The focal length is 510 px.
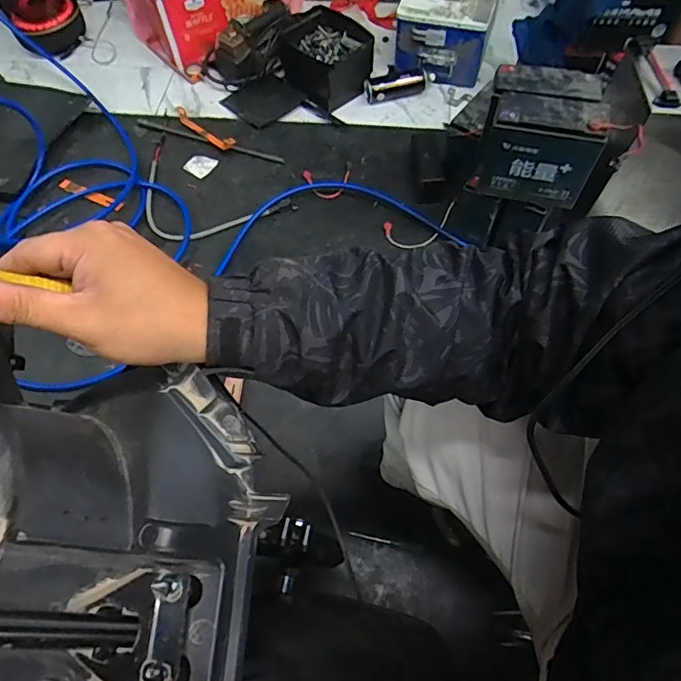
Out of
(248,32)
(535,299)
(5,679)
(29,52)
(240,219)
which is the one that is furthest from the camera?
(29,52)

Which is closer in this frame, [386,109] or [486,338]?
[486,338]

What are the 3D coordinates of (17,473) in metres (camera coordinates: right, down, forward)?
(-0.177, 0.073, 0.281)

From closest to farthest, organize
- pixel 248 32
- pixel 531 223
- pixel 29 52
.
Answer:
pixel 531 223
pixel 248 32
pixel 29 52

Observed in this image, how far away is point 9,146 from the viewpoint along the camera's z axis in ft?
4.077

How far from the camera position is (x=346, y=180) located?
1229mm

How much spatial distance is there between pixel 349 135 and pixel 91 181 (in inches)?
25.34

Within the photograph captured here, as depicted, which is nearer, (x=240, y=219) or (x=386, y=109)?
(x=240, y=219)

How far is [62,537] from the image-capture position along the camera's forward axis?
10.69 inches

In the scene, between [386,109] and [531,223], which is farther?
[386,109]

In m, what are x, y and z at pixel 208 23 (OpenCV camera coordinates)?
(-0.352, -0.846, 1.369)

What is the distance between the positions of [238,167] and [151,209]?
9.02 inches

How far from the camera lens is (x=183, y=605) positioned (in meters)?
0.290

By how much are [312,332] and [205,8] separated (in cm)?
136.2

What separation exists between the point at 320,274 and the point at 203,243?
894 mm

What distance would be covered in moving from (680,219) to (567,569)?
34.40 inches

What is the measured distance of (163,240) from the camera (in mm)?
1171

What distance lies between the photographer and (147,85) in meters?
1.411

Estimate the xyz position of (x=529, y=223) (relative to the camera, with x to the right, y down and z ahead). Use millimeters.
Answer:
(373, -231, 1013)

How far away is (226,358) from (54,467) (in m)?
0.114

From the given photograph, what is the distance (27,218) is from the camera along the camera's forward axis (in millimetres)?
1202

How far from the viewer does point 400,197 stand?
1179 millimetres

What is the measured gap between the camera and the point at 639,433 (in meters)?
0.263
